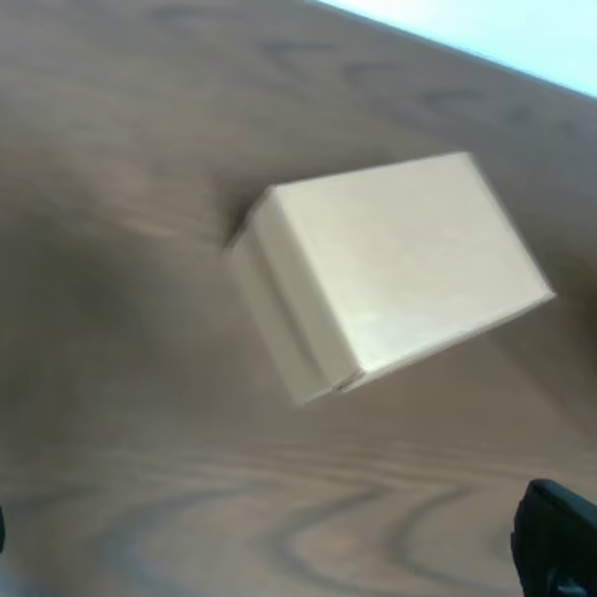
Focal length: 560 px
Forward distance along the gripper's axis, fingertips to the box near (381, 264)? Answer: 0.275 meters
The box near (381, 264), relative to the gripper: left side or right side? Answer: right
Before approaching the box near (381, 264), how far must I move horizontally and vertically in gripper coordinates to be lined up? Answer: right by 0.084 meters; down by 0.063 meters
